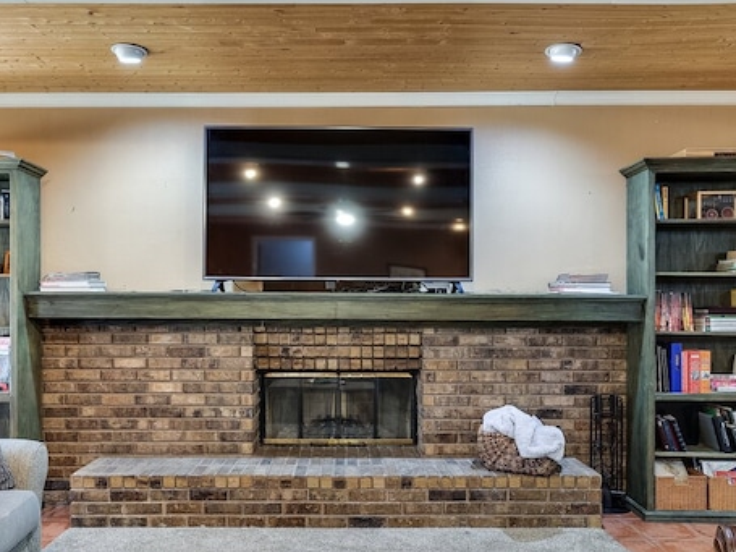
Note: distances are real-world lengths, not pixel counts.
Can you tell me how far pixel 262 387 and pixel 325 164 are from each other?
1411 millimetres

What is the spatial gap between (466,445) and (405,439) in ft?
1.33

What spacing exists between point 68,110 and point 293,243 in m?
1.61

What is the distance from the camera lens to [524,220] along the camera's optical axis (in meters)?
4.28

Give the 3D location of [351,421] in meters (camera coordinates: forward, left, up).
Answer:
(4.30, 0.10, -0.91)

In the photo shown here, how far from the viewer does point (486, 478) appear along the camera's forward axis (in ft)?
12.1

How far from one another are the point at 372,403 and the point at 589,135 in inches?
82.0

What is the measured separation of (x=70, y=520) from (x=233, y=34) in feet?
8.74

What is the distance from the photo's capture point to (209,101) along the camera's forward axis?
418 centimetres

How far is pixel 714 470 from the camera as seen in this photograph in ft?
13.2

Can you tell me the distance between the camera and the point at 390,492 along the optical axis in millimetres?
3660

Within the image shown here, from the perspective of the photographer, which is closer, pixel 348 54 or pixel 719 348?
pixel 348 54

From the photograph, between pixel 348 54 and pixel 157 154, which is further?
pixel 157 154

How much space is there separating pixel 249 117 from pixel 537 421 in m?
2.43

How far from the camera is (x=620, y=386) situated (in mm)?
4209

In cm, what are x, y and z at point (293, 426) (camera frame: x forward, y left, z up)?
(428, 46, -94)

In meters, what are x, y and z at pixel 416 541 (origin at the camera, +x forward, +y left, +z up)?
(3.44, -0.24, -1.32)

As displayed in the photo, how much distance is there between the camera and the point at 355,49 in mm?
3455

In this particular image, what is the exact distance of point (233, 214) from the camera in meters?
4.02

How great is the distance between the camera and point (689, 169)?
3.96 m
